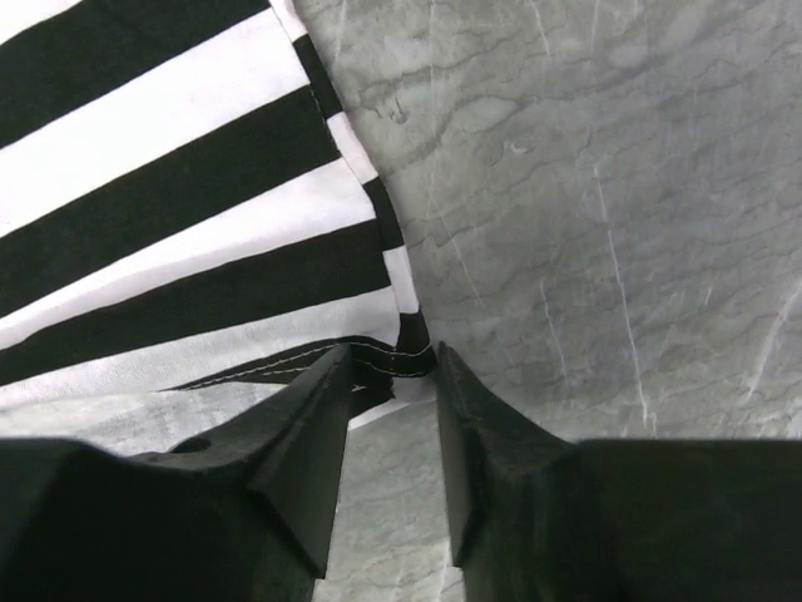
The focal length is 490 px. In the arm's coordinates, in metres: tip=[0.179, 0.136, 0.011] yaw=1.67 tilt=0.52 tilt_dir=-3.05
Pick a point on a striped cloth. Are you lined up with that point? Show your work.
Striped cloth: at (202, 232)
Going straight down, the gripper lands at: (394, 354)
Error right in the image ≈ -0.053 m
Error up in the image ≈ 0.038 m
Image right, in the arm's axes = (cos(yaw), sin(yaw)) = (cos(1.67), sin(1.67)) = (-0.099, 0.995)
Image up, in the arm's axes = (-sin(yaw), cos(yaw)) = (-0.995, -0.099)
Move = error right × image right + error up × image up = -0.053 × (-0.099, 0.995) + 0.038 × (-0.995, -0.099) = (-0.033, -0.056) m
Target = tip + move = (0.179, 0.136) + (-0.033, -0.056) = (0.146, 0.080) m
Length of the move = √((-0.033)² + (-0.056)²) = 0.065 m
Lined up (within 0.02 m)? 0.065 ≥ 0.02, so no
